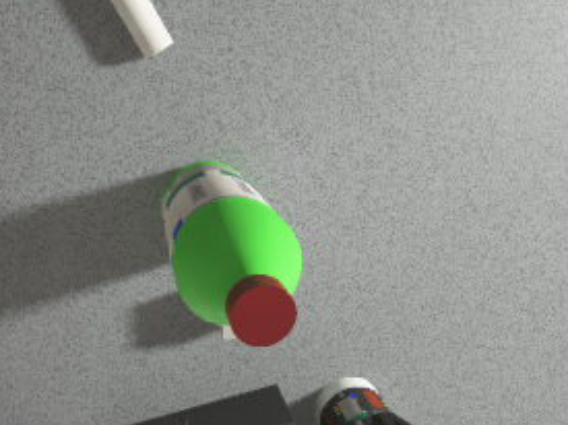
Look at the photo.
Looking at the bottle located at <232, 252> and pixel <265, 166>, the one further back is pixel <265, 166>.
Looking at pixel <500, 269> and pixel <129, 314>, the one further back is pixel <500, 269>.
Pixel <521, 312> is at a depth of 50.3 cm.
